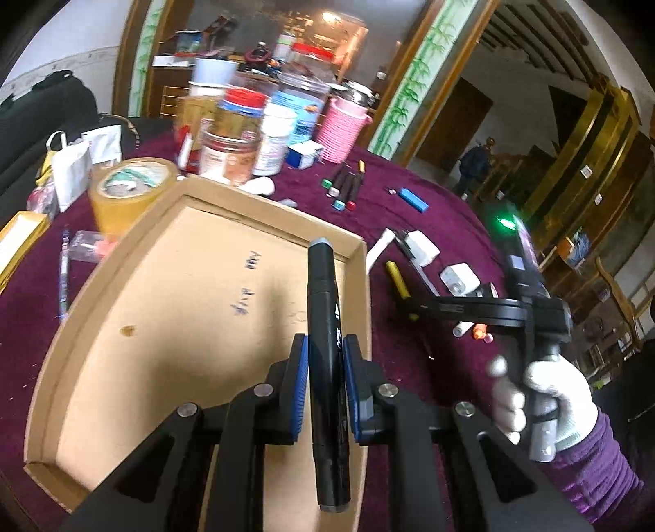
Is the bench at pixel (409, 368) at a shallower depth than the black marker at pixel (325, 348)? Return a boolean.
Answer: false
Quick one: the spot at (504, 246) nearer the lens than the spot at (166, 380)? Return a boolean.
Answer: false
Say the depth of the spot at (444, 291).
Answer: 34.4 centimeters
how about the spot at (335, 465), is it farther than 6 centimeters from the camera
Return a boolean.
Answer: true
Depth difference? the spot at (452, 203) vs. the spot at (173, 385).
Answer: 53.5 centimeters
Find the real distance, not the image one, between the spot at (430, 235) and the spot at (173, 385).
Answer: 46.8 centimeters
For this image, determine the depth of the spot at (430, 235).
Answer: 45.5 centimeters
